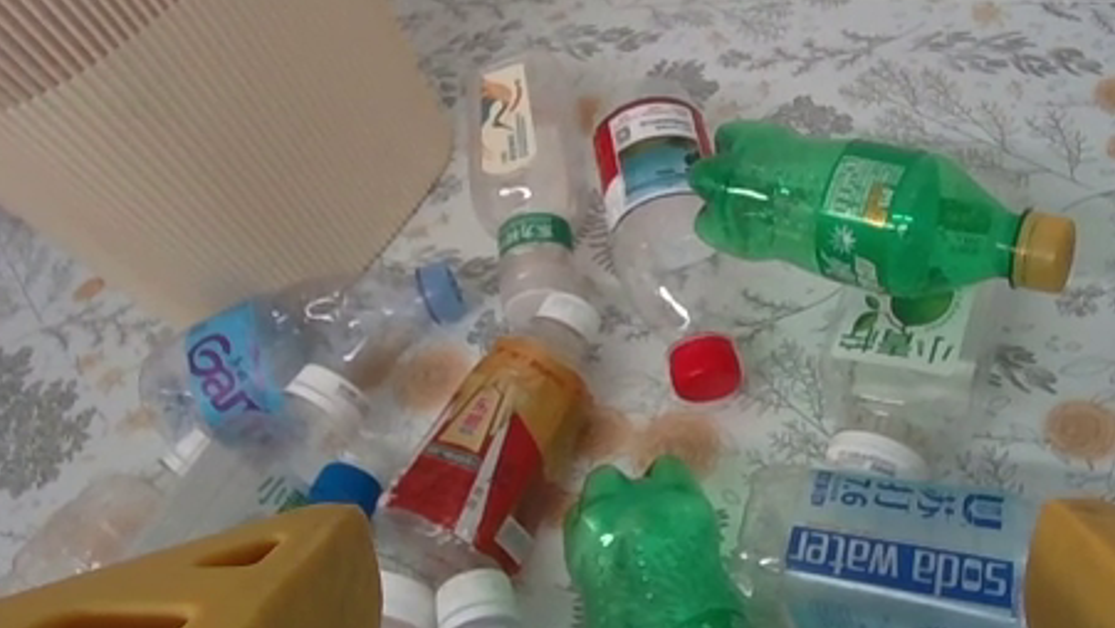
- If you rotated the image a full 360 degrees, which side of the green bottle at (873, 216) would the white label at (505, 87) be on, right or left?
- Left.
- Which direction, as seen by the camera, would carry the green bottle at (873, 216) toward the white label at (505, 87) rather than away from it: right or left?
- Left.
